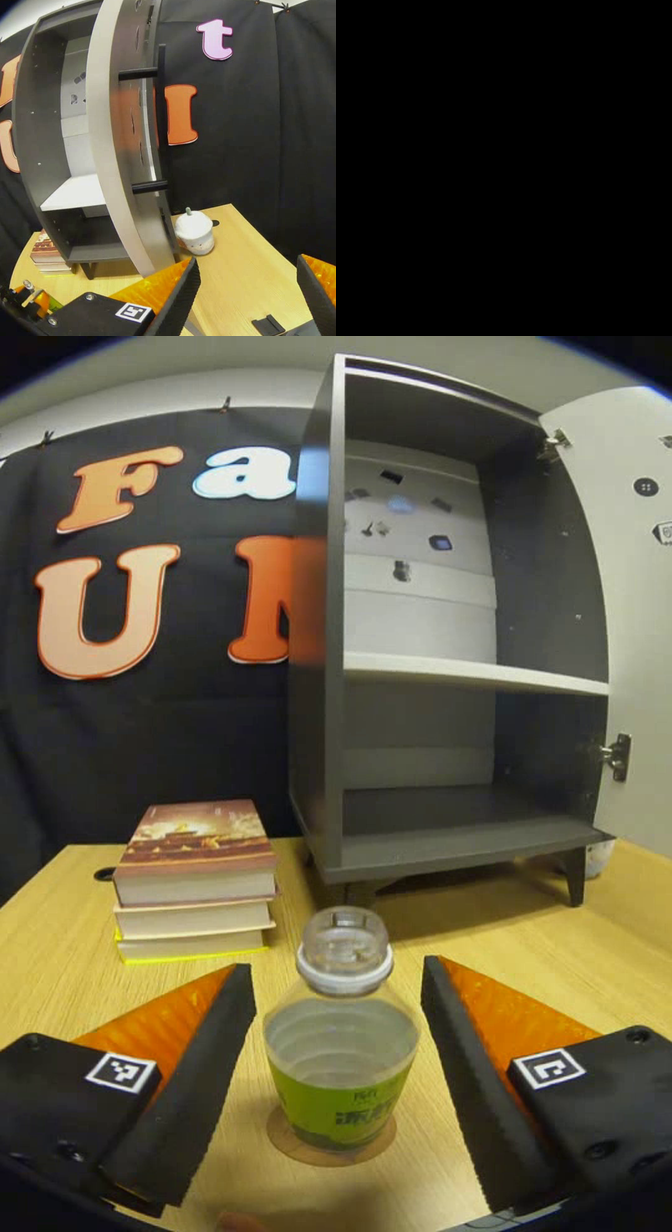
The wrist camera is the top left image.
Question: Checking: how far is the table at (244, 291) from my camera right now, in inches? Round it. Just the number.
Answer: 19

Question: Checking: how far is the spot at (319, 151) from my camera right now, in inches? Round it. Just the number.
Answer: 32

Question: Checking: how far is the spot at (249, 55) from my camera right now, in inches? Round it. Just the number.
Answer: 39

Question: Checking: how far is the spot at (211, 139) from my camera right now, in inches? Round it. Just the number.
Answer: 43

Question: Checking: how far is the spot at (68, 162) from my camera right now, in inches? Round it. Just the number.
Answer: 26

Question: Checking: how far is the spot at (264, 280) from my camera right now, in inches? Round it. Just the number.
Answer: 19

